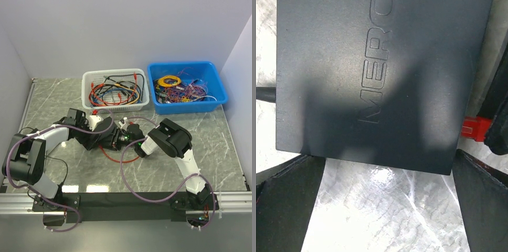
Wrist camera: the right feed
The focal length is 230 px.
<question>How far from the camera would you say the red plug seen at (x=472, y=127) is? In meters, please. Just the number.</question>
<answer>0.130</answer>
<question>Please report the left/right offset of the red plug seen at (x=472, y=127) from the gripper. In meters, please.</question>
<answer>right: 0.050</answer>
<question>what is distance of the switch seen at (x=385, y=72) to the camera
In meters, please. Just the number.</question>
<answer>0.112</answer>
